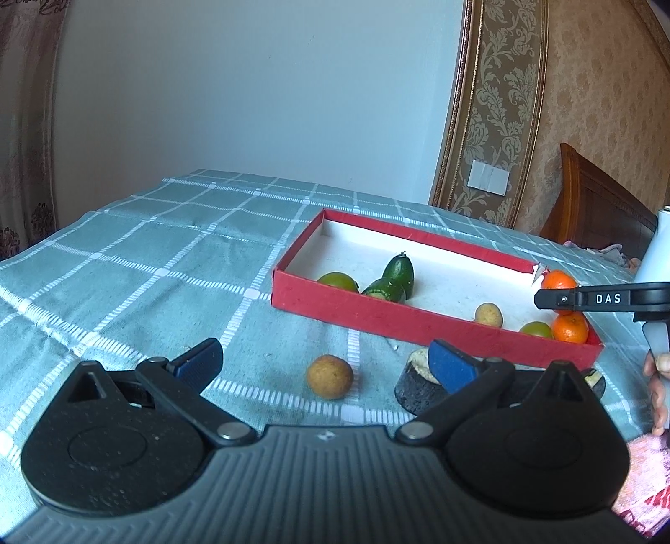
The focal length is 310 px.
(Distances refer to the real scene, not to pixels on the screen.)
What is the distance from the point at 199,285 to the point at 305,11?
83.7cm

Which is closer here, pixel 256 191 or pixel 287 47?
pixel 256 191

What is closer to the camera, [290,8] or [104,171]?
[290,8]

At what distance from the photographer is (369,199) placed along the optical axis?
25.63 inches

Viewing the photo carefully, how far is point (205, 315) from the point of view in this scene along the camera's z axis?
222 millimetres

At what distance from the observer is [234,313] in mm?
231

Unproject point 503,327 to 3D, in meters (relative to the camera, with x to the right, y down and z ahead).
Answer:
(0.177, 0.062, 0.271)

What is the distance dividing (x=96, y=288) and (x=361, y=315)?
0.731ft

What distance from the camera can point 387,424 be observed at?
16.0 cm

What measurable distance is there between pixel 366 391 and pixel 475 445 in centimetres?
13.8

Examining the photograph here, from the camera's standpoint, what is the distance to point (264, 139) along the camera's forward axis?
812 millimetres

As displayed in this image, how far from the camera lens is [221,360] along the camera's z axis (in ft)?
0.412

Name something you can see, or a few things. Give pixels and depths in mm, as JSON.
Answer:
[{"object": "tray", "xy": [418, 322], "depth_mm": 218}, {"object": "small brown fruit", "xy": [329, 375], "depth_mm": 163}, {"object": "held orange", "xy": [557, 279], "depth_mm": 236}]

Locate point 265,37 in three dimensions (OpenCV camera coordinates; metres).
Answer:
(-0.167, -0.628, 0.682)

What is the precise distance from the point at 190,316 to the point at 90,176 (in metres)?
0.872

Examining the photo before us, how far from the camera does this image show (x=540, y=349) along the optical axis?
20.5 centimetres

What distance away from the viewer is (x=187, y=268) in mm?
275

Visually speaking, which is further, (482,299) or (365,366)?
(482,299)
